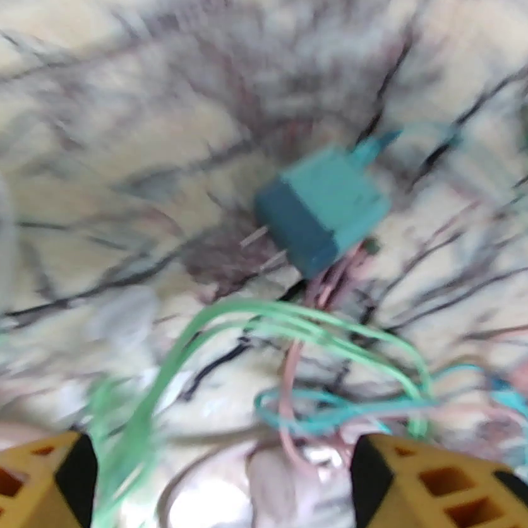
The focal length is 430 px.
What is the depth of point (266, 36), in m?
0.20
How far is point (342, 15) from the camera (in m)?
0.21
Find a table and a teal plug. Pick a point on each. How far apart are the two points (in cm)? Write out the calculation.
Table: pixel (110, 96), depth ≈ 19.5 cm
Teal plug: pixel (323, 218), depth ≈ 16.4 cm
Offset across the image ≈ 11.5 cm
Depth offset = 19.5 − 16.4 = 3.1 cm
Total distance = √(offset across the image² + depth offset²) = √(11.5² + 3.1²) = 11.9 cm
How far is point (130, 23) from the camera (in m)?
0.20
